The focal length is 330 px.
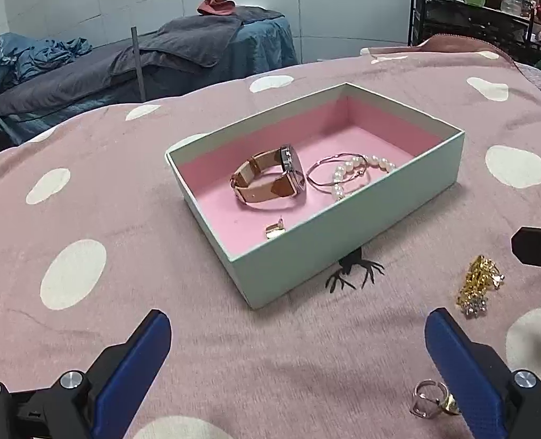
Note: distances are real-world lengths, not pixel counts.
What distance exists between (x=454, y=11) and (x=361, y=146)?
75.0 cm

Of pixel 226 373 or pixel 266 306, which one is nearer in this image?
pixel 226 373

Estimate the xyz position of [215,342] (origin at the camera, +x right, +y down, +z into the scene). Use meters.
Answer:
(-0.032, 0.069, 0.173)

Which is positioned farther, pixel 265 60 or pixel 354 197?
pixel 265 60

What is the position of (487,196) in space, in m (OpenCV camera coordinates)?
(0.175, -0.019, 0.221)

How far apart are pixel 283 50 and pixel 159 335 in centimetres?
113.9

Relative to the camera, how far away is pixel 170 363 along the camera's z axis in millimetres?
163

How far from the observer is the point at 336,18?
1196 mm

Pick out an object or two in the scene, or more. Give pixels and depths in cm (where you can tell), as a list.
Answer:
- pale green box (353, 224): 19.5 cm
- thin bangle (337, 171)
- watch (271, 182)
- ring (432, 401)
- pearl bracelet (363, 169)

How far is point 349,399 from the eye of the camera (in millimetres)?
137

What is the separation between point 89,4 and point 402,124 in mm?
2035

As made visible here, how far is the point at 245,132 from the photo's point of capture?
29.0 centimetres

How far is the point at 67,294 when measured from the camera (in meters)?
0.210

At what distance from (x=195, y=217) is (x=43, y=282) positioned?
14.6cm

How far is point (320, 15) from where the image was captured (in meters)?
1.205

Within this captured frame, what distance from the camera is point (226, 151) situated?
29.0 cm

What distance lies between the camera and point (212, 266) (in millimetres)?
219

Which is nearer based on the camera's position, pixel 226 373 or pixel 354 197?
pixel 226 373
